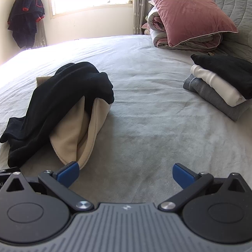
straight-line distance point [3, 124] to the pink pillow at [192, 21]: 89.6 centimeters.
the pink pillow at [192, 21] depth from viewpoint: 53.0 centimeters.
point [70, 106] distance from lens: 21.7 centimeters.
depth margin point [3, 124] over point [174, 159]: 8.5 centimeters.
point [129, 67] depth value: 52.0 centimeters.
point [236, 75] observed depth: 25.0 centimeters.
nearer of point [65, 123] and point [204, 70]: Point [65, 123].
